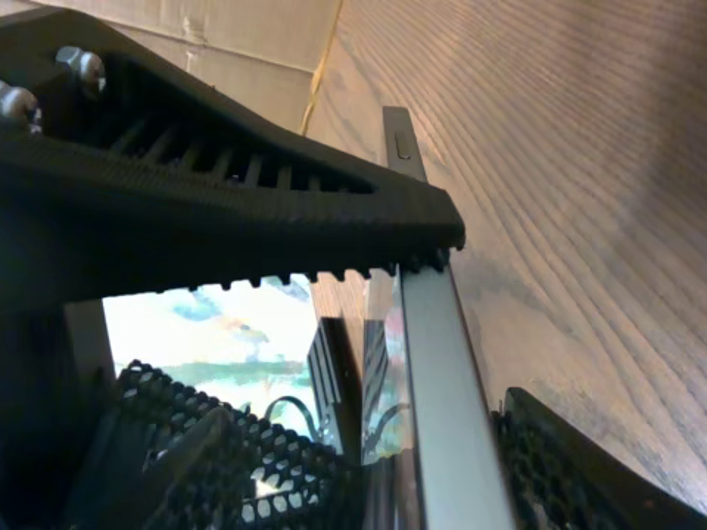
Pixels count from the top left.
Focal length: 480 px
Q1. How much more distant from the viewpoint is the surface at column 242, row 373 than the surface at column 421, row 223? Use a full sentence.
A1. Measured from the camera, the surface at column 242, row 373 sits behind the surface at column 421, row 223 by 100.3 cm.

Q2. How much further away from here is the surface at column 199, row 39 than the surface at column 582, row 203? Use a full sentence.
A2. The surface at column 199, row 39 is farther from the camera than the surface at column 582, row 203 by 43.0 cm.

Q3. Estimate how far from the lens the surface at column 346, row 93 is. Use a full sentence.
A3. Seen from the camera, the surface at column 346, row 93 lies at a depth of 55.3 cm.

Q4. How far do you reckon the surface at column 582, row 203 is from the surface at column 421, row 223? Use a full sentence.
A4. A straight line from the surface at column 582, row 203 to the surface at column 421, row 223 would be 16.4 cm long.

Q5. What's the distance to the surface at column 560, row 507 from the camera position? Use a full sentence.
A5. The surface at column 560, row 507 appears at a camera distance of 7.0 cm.

